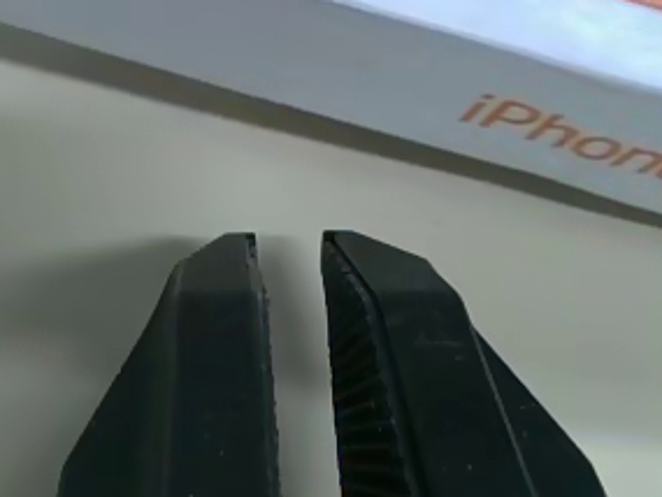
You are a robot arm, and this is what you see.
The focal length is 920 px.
**Question:** How far away does pixel <428, 270> sit from the point where this was shot? Answer in a sentence.
**Answer:** Its depth is about 8.2 centimetres.

**Question:** How far back from the lens is pixel <614, 284>? Tell me briefly.
**Answer:** 11.9 centimetres.

**Question:** Give me the depth of pixel <68, 8>. Answer in a sentence.
**Answer:** It's 8.9 centimetres away.

**Question:** Estimate the camera's range to pixel <372, 96>. Tell me briefly.
**Answer:** Close to 9.9 centimetres.

**Question:** How far does pixel <131, 173> sit from pixel <258, 31>? Tell me briefly.
**Answer:** About 2.6 centimetres.

**Question:** What's the z-distance of pixel <258, 31> from the camera? Tell me briefly.
**Answer:** Approximately 9.0 centimetres.

